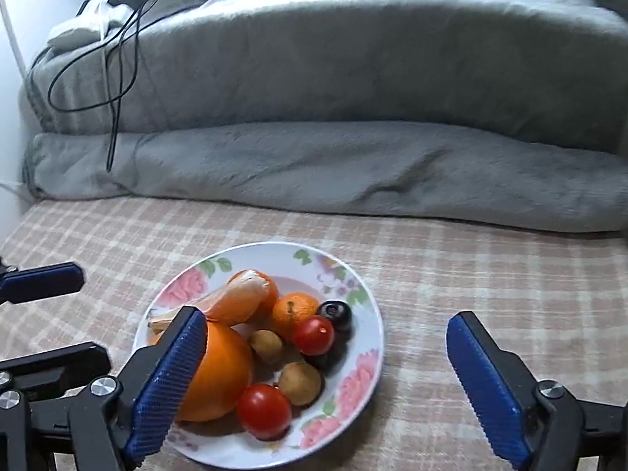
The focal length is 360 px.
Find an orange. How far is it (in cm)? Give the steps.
Position in the image: (297, 306)
Edge pixels: (274, 329), (309, 294)
Size in the image = sqrt((309 - 274)^2 + (329 - 294)^2) = 49 px
True size: about 3.4 cm
Depth = focal length * true size / size in the image = 360 * 3.4 / 49 = 25.0 cm
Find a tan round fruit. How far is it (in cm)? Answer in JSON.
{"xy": [300, 380], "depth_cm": 20.5}
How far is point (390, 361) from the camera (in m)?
0.24
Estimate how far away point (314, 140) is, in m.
0.35
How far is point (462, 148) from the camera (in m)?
0.31
